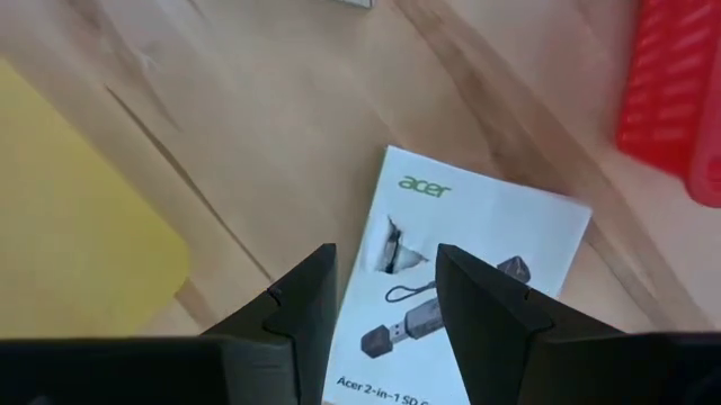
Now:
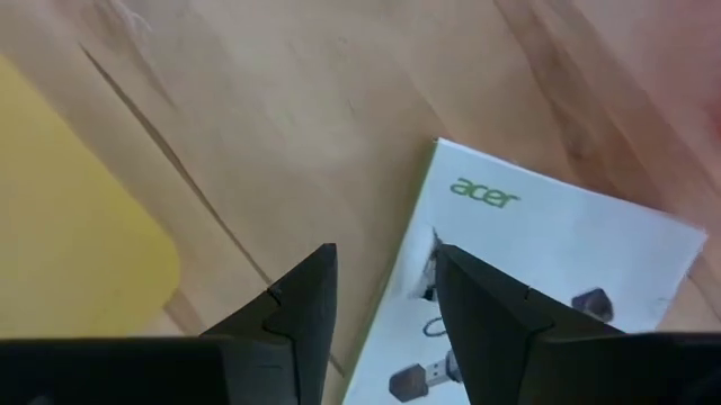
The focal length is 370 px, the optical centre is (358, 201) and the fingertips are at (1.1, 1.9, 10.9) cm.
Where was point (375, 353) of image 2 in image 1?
[350, 319]
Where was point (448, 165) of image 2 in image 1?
[396, 166]
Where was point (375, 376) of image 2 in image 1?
[350, 336]
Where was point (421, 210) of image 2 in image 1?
[378, 202]
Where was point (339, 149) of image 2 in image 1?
[312, 157]
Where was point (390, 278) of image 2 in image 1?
[357, 256]
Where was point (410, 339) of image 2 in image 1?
[375, 305]
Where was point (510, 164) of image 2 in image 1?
[443, 164]
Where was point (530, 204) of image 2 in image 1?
[460, 193]
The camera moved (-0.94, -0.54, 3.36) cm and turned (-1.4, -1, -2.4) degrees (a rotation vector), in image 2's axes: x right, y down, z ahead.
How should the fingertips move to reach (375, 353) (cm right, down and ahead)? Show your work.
Same point in image 1: (350, 319)
Lens distortion: small
Corrected for the turn = (350, 319) rotated by (1.4, 1, 2.4) degrees = (352, 309)
Disparity in y = 309 − 353 = -44 px
Pixels from centre = 309 − 201 = 108 px
Depth = (focal length × move down − pixels from centre × move ahead) ÷ disparity = (370 × (-0.54) − 108 × 3.36) ÷ (-44) = (-199.8 − 362.88) ÷ (-44) = -562.68 ÷ (-44) = 12.8 cm
Right of the camera = (x − centre x) × depth ÷ focal length = (375 − 358) × 12.8 ÷ 370 = 0.6 cm
Down from the camera = (y − centre y) × depth ÷ focal length = (353 − 201) × 12.8 ÷ 370 = 5.3 cm
From the fingertips = (right, down, depth) − fingertips = (0.6, 5.3, 12.8) − (1.1, 1.9, 10.9) = (-0.5, 3.4, 1.9) cm
Between the fingers? no
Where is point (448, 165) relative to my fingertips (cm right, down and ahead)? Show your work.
Same point in image 1: (396, 166)
Lens distortion: small
Corrected for the turn = (396, 166) rotated by (1.4, 1, 2.4) degrees = (404, 159)
Disparity in x = 404 − 448 = -44 px
Pixels from centre = 404 − 358 = 46 px
Depth = (focal length × move right − pixels from centre × move ahead) ÷ disparity = (370 × (-0.94) − 46 × 3.36) ÷ (-44) = (-347.8 − 154.56) ÷ (-44) = -502.36 ÷ (-44) = 11.4 cm
Right of the camera = (x − centre x) × depth ÷ focal length = (448 − 358) × 11.4 ÷ 370 = 2.8 cm
Down from the camera = (y − centre y) × depth ÷ focal length = (165 − 201) × 11.4 ÷ 370 = -1.1 cm
From the fingertips = (right, down, depth) − fingertips = (2.8, -1.1, 11.4) − (1.1, 1.9, 10.9) = (1.7, -3.0, 0.5) cm
Between the fingers? no
